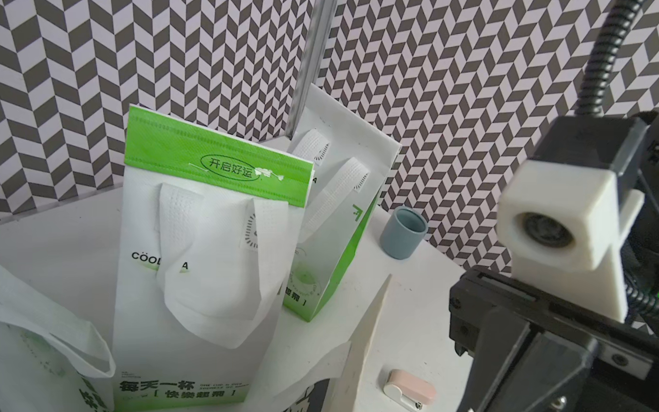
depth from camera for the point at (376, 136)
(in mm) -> Somewhere near 344mm.
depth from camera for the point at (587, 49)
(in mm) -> Somewhere near 516mm.
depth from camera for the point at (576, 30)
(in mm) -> Somewhere near 518mm.
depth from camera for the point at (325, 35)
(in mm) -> Somewhere near 736mm.
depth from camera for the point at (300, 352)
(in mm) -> Somewhere near 411mm.
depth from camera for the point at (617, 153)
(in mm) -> Somewhere near 103mm.
